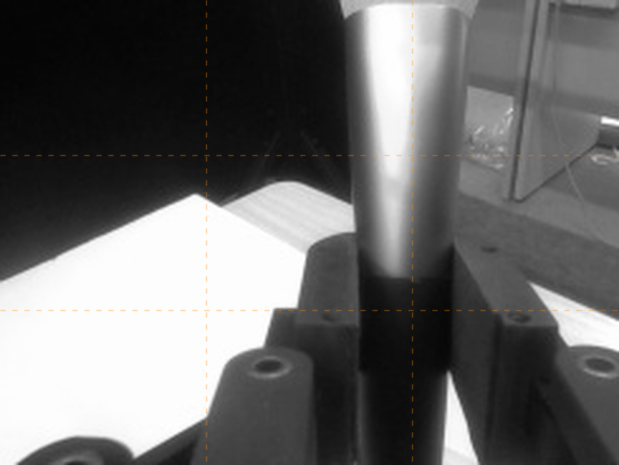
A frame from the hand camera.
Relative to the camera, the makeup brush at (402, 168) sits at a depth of 4 inches.
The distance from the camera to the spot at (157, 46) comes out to 41 inches.
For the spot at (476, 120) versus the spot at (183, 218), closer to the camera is the spot at (183, 218).
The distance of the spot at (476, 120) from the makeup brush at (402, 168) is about 90 inches.
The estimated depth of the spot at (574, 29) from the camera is 54 inches.
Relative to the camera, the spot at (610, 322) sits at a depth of 13 inches.
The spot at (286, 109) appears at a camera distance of 54 inches.
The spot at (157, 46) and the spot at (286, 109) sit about 16 inches from each other.
